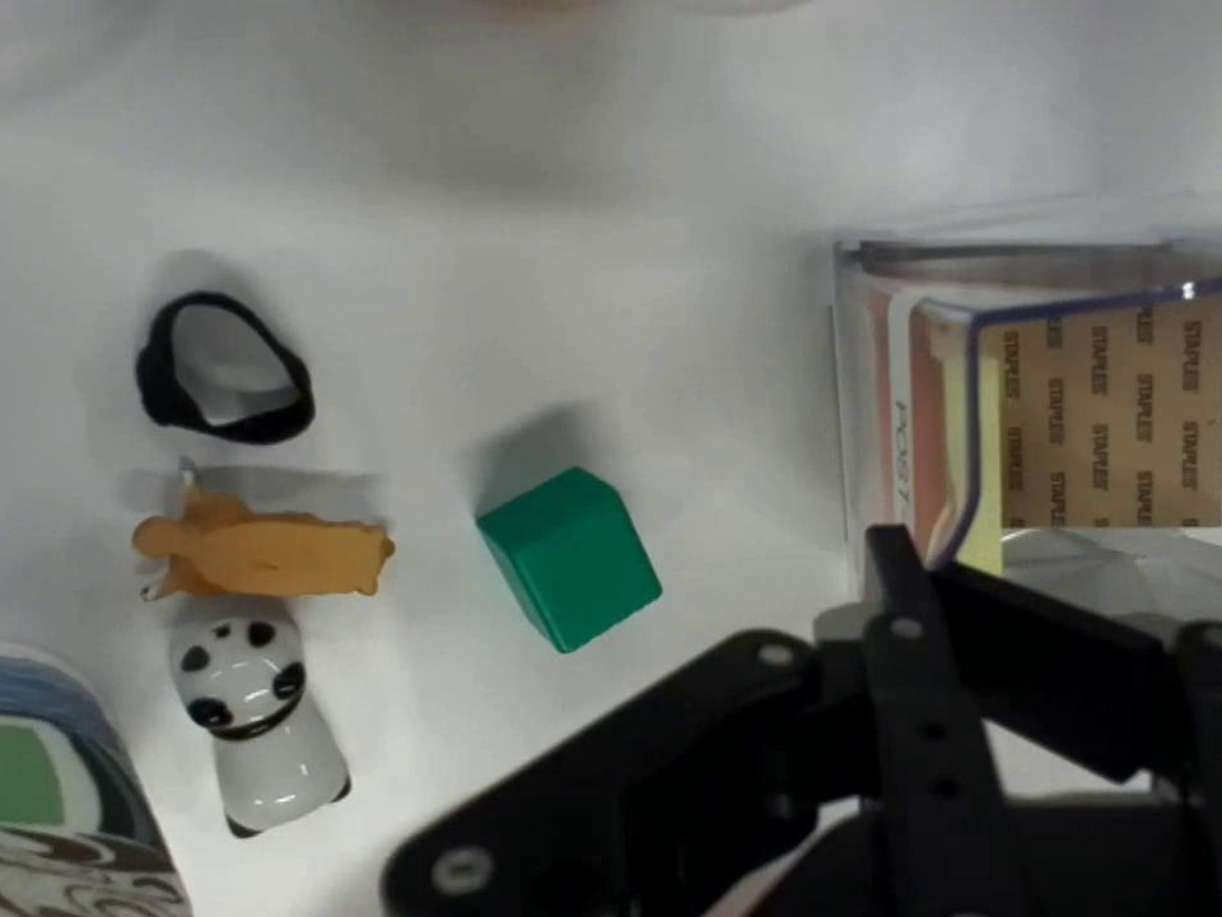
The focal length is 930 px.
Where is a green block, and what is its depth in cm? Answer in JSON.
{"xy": [560, 536], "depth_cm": 21.6}
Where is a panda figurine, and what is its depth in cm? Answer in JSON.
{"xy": [238, 653], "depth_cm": 19.5}
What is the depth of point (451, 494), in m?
0.23
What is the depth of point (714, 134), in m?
0.24
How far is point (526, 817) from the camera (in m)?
0.09
